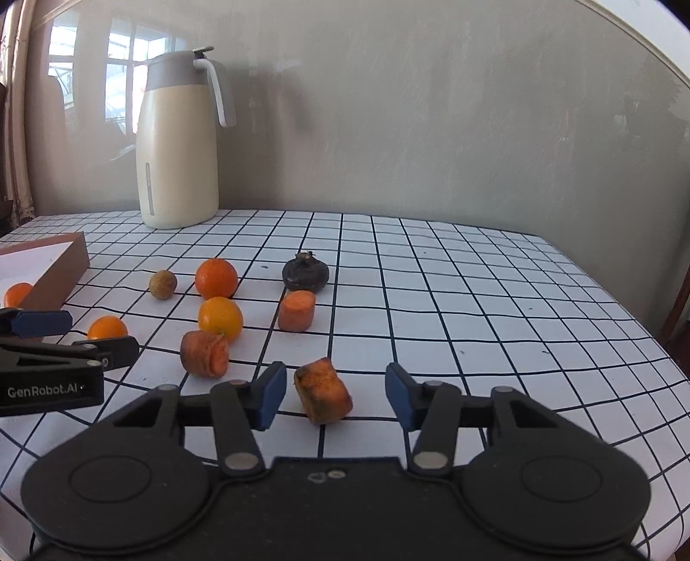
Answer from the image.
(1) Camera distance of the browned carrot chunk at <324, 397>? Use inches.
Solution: 6 in.
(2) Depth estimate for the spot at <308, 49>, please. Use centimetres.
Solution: 43 cm.
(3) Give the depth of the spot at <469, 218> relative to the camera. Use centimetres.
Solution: 56 cm.
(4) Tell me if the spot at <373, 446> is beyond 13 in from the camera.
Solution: No.
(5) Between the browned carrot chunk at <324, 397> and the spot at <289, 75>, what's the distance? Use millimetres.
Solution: 517 mm.
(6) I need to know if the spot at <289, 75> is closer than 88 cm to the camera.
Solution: Yes.
